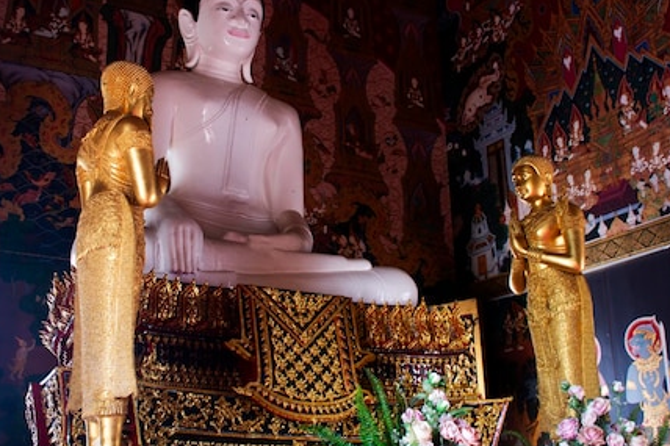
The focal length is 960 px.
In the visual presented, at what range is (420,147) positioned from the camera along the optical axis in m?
8.99

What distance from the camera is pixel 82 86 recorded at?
7.19 meters

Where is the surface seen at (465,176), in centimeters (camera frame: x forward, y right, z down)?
(882, 120, -43)

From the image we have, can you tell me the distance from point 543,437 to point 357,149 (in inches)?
164

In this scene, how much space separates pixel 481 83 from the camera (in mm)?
8782

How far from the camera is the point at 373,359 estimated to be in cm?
440

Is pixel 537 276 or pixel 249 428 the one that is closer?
pixel 249 428

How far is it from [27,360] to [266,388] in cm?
300

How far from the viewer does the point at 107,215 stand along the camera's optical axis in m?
3.48

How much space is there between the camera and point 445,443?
9.64 feet

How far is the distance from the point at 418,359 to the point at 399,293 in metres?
0.38

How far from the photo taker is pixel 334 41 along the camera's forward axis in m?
8.81

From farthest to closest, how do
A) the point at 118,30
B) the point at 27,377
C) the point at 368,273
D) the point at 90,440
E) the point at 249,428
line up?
the point at 118,30, the point at 27,377, the point at 368,273, the point at 249,428, the point at 90,440

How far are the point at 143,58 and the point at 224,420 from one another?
444 centimetres

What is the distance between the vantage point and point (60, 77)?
7.11 metres

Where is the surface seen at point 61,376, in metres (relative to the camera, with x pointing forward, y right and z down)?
(3.75, -1.05, 0.59)

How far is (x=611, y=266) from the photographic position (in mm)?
6981

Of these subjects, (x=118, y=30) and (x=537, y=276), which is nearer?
(x=537, y=276)

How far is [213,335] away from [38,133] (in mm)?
3437

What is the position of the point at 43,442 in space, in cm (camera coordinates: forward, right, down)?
(412, -124, 93)

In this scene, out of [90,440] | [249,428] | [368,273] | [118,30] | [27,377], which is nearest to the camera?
[90,440]

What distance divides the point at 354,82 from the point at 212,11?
348 centimetres

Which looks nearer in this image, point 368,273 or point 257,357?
point 257,357
